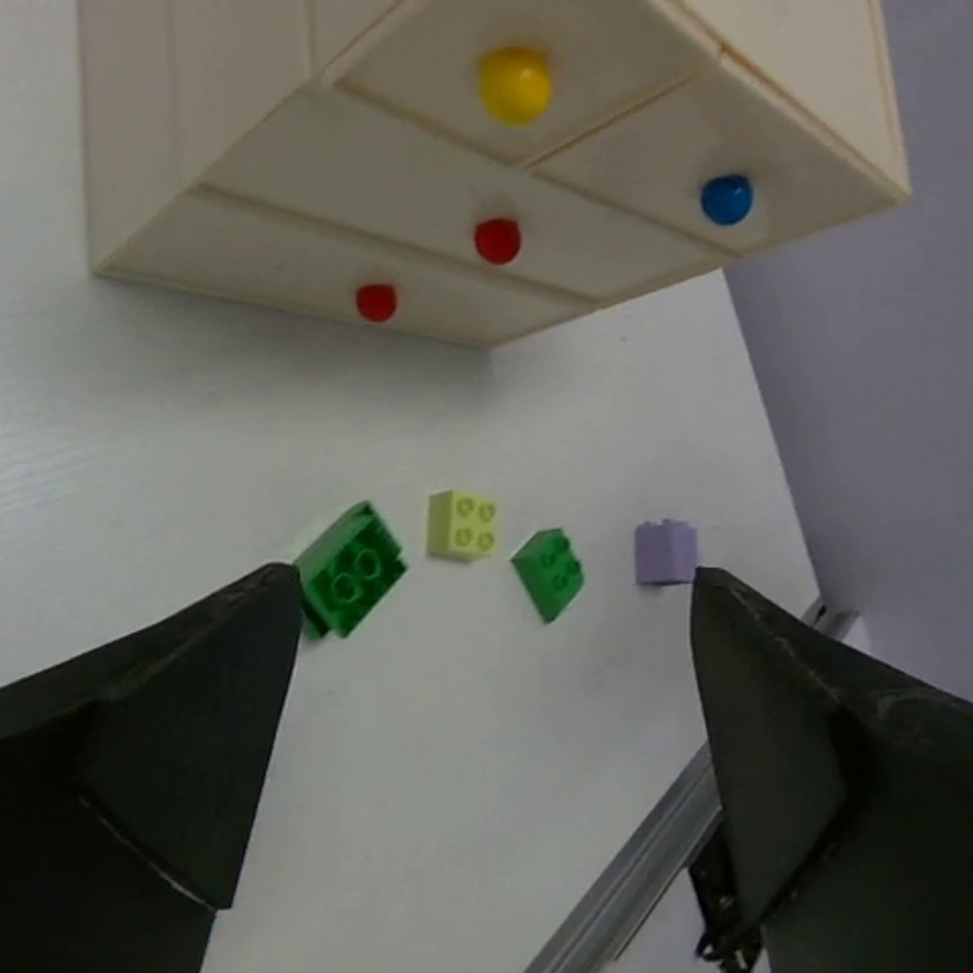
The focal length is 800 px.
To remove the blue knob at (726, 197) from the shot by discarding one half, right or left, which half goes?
Right.
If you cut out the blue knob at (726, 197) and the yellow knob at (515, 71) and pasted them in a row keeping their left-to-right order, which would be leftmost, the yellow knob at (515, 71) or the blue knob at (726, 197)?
The yellow knob.
